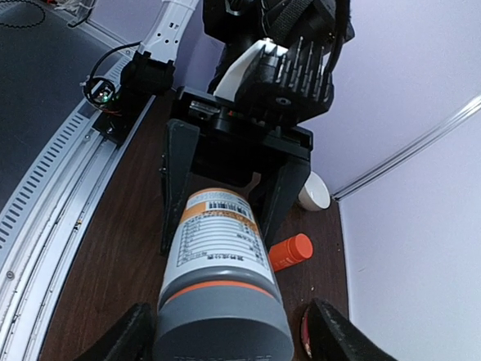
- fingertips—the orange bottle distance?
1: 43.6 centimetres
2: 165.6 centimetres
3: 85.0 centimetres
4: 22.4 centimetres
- 1
